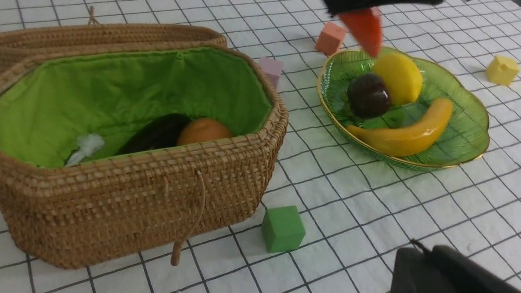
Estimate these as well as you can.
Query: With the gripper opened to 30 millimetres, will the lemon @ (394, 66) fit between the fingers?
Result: no
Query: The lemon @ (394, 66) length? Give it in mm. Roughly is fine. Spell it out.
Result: eighty millimetres
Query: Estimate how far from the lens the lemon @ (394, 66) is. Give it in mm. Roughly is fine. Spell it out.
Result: six hundred four millimetres
